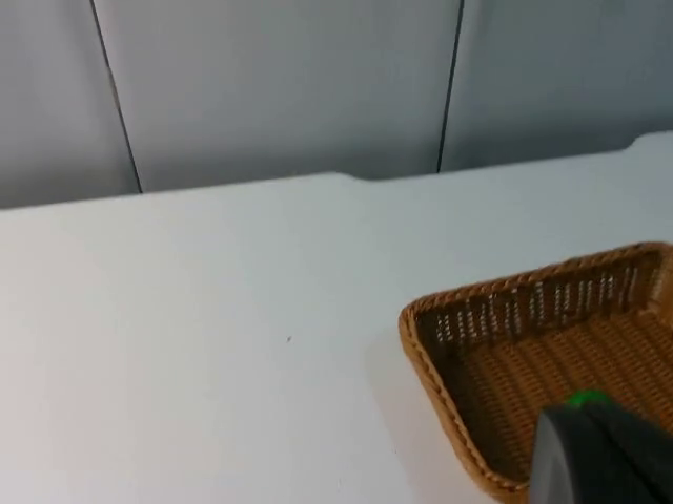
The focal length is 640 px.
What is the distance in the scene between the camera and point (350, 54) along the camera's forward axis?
739mm

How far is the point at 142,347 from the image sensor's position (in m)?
0.60

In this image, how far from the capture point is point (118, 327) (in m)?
0.62

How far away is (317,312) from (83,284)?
0.793 feet

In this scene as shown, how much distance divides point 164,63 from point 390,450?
475mm

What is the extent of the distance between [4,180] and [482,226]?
22.44 inches

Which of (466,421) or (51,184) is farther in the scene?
(51,184)

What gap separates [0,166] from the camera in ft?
2.54

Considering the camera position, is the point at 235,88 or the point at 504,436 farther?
the point at 235,88

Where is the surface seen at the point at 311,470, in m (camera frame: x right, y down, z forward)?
(-0.023, 0.163, 0.510)

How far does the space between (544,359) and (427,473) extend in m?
0.16

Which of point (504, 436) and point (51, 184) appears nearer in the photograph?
point (504, 436)

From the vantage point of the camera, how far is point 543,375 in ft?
1.87

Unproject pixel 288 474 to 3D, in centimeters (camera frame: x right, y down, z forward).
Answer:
(-4.1, 16.5, 50.7)

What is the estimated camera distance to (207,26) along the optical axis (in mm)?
689

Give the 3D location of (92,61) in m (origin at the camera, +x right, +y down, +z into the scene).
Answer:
(-0.266, -0.217, 0.697)

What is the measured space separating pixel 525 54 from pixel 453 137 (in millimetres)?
130

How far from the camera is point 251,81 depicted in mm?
739

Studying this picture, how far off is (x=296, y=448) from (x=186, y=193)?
371 millimetres

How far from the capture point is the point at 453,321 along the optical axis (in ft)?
1.86

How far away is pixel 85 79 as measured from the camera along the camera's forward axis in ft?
2.33
